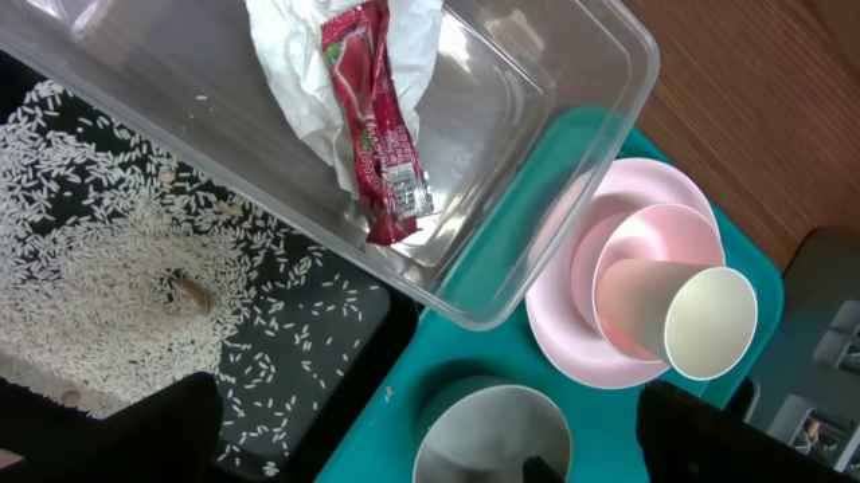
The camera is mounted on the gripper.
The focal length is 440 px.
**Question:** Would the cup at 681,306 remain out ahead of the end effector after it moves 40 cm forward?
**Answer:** no

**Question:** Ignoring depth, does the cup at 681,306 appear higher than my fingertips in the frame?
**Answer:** yes

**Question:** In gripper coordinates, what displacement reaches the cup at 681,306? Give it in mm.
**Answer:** 158 mm right, then 84 mm down, then 158 mm forward

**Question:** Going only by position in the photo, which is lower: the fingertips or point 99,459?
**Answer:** point 99,459

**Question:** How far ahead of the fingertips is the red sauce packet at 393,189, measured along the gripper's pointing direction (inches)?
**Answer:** about 7.3 in

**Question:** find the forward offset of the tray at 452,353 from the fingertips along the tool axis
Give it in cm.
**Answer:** about 19.2 cm

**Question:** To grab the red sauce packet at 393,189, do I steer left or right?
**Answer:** left

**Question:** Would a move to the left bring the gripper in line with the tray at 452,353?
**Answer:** no

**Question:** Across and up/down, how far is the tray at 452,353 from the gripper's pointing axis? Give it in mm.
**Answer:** 16 mm right, then 151 mm down

